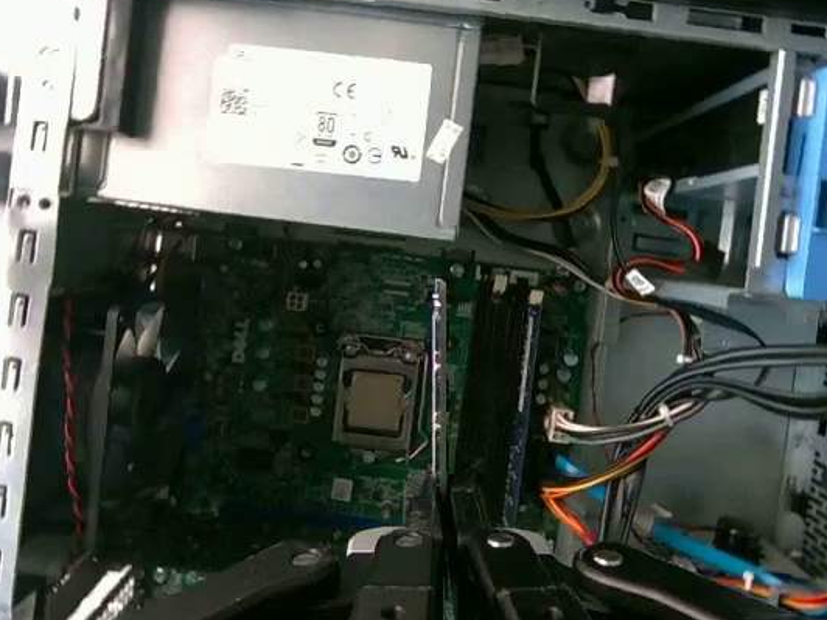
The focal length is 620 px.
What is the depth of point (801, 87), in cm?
21.6
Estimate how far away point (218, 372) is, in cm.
36.5
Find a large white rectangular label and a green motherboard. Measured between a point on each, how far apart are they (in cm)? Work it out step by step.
Large white rectangular label: pixel (321, 114), depth: about 22.2 cm
Green motherboard: pixel (274, 392), depth: about 36.5 cm
Offset in the image plane: about 13.9 cm
Depth offset = 36.5 - 22.2 = 14.3 cm
Distance = sqrt(offset in the image plane^2 + depth offset^2) = sqrt(13.9^2 + 14.3^2) = 19.9 cm
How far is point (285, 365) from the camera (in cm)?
36.4
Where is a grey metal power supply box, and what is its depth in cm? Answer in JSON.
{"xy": [159, 50], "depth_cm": 22.1}
